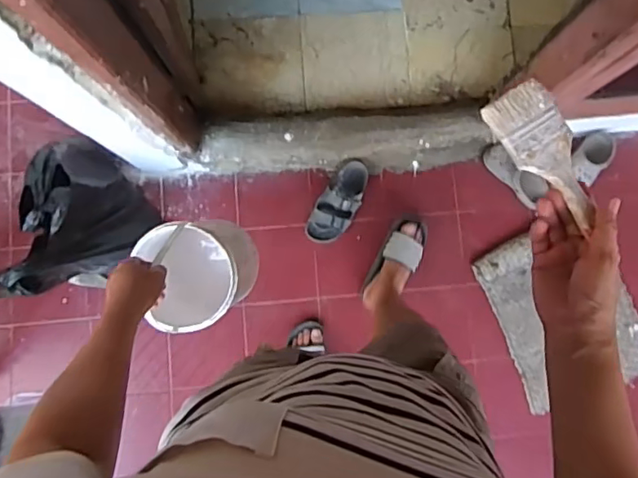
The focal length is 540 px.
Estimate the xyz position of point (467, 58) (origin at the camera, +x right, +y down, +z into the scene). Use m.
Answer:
(0.424, -0.516, 1.503)

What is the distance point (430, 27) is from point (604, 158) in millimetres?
604

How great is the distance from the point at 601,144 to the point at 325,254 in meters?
0.808

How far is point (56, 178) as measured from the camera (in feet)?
3.874

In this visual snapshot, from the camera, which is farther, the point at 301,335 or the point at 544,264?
the point at 301,335

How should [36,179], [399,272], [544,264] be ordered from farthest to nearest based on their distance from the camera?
[399,272], [36,179], [544,264]

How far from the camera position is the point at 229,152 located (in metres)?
1.465

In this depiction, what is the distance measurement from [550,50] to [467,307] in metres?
0.716

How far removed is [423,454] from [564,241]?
29.5 centimetres

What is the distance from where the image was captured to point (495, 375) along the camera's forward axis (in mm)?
1449

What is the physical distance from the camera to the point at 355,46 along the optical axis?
1529 millimetres

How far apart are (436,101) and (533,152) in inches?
40.72

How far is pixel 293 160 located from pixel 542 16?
828 mm

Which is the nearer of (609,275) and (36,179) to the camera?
(609,275)

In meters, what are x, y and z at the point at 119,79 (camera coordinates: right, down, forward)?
(-0.315, -0.254, 0.858)

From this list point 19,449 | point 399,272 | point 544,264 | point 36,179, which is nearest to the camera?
point 19,449

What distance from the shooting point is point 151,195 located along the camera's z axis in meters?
1.576

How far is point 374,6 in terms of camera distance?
5.021ft

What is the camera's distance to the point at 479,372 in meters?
1.473

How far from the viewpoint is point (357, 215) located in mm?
1509

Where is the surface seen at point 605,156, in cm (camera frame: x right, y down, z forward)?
(77.6, -22.5, 143.3)

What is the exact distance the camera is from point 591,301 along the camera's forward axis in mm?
501

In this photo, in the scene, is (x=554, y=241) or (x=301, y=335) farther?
(x=301, y=335)
